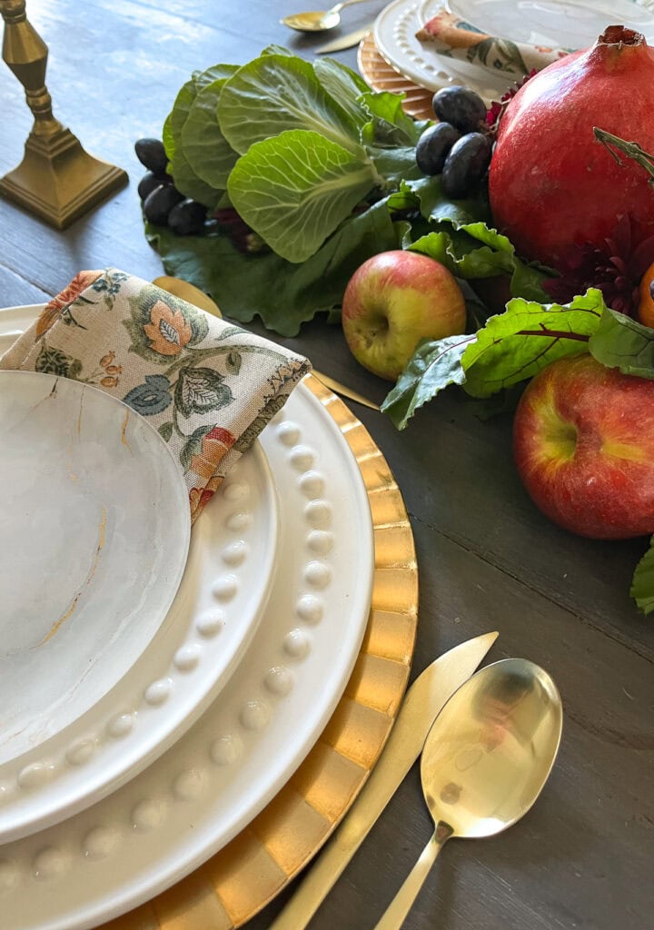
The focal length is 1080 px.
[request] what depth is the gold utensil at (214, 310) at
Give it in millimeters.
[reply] The gold utensil at (214, 310) sits about 768 mm away.
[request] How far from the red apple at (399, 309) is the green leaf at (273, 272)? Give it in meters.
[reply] That's roughly 0.14 m.
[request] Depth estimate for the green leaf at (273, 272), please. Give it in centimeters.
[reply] 79 cm, roughly.
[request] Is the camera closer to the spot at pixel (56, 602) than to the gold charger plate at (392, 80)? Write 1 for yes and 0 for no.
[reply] 1
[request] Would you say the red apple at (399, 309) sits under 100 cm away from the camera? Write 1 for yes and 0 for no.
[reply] 1
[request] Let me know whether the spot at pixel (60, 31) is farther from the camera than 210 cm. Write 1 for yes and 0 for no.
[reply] 0
